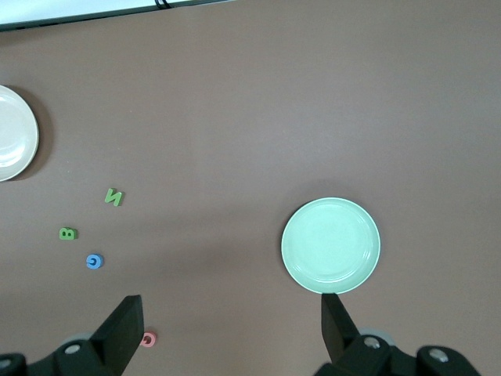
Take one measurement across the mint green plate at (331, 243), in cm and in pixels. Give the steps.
Actual size ≈ 19.7 cm
Opposite edges: (282, 245), (380, 245)
Apparent size = 380 - 282 = 98 px
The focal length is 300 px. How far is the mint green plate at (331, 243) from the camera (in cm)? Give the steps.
Depth = focal length * actual size / apparent size = 300 * 19.7 / 98 = 60.3 cm
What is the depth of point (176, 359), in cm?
65.2
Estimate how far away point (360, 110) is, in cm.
60.7
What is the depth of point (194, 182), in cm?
62.5
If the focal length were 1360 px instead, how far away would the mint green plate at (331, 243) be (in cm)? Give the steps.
Depth = focal length * actual size / apparent size = 1360 * 19.7 / 98 = 273.4 cm
